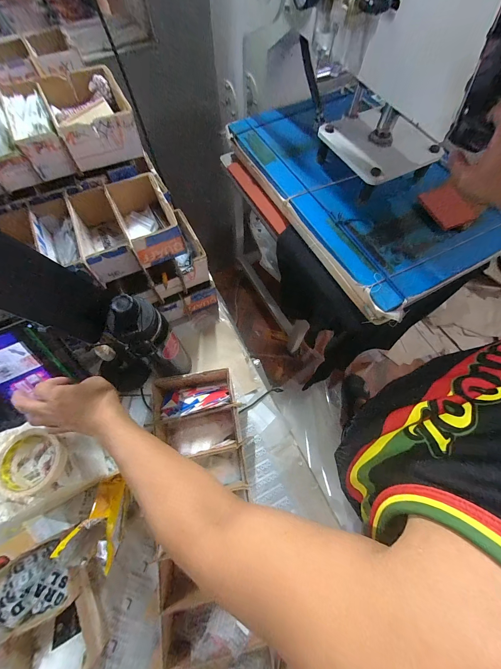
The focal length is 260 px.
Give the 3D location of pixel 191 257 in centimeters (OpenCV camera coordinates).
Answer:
(-13.7, -18.0, 60.7)

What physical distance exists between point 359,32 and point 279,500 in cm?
77.3

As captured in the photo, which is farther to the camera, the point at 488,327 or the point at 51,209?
the point at 488,327

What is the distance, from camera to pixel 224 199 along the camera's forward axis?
1.159m

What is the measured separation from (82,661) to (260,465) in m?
0.364

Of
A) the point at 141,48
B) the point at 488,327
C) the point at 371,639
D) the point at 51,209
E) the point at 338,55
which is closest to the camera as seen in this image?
the point at 371,639

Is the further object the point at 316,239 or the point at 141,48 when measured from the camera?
the point at 141,48

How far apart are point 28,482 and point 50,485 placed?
0.037 m

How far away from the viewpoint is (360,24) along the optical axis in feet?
1.186

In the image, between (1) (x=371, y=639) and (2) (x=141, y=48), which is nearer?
(1) (x=371, y=639)

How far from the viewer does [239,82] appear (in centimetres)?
64.2

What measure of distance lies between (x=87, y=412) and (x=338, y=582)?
35.2 centimetres

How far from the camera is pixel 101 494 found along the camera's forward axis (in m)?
0.437

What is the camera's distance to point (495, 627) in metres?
0.103

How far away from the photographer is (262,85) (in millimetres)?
709

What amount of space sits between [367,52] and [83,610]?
3.168 feet

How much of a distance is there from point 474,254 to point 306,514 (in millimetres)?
580

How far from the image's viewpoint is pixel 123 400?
570 mm

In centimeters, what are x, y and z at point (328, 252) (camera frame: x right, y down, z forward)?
(15.3, -16.2, 50.6)

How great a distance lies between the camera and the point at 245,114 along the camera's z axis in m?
0.709

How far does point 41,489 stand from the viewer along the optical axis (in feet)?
1.297

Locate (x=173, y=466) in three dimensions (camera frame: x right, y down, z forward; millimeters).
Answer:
(-91, 158, 311)

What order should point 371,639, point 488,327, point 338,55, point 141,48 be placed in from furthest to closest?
point 488,327, point 141,48, point 338,55, point 371,639
